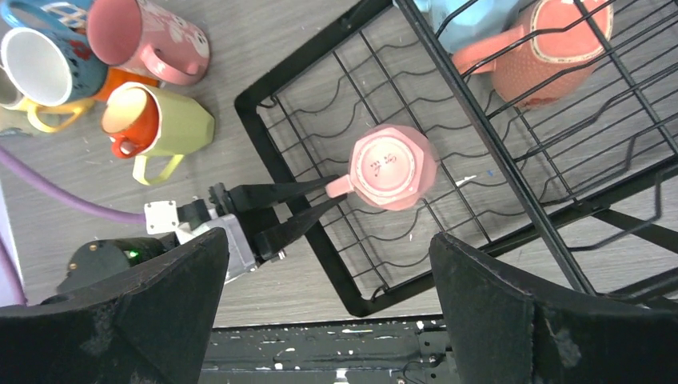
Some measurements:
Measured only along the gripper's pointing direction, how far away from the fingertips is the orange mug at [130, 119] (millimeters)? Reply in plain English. That'd be 228 mm.
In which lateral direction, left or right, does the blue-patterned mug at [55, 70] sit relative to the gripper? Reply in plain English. For the blue-patterned mug at [55, 70], it's left.
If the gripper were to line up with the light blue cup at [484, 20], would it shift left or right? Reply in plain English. Hmm, right.
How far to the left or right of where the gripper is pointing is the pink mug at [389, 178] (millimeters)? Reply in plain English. From here, 48 mm right.
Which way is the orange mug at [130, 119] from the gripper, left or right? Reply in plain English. The orange mug at [130, 119]? left.
